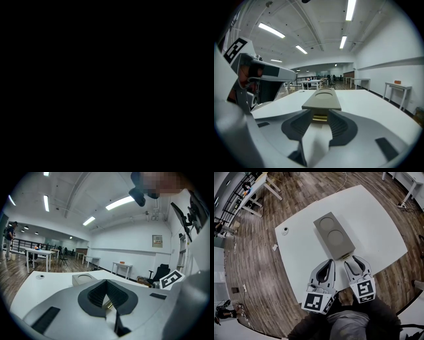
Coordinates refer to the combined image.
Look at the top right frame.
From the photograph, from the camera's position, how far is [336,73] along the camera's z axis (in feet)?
18.41

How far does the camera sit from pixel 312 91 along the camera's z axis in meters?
0.53

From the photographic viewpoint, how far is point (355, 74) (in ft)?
11.82

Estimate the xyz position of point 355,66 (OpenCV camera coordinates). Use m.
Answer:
(3.037, -1.545, 3.445)

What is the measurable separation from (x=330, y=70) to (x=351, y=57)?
271.5 centimetres

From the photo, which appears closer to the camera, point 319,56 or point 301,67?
point 319,56

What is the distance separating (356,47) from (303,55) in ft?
15.15

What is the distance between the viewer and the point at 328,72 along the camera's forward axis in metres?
5.78

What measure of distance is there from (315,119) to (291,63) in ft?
19.68

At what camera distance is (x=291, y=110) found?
0.22 meters

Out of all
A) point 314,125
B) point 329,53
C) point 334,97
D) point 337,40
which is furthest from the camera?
point 329,53

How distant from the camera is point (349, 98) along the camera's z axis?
312mm

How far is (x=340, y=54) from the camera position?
364.8cm

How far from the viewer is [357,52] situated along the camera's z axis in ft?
9.35

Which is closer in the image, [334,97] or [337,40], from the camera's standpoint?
[334,97]

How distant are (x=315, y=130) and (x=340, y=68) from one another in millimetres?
6144

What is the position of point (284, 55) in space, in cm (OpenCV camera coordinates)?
(-349.6, -300.9, 391.7)
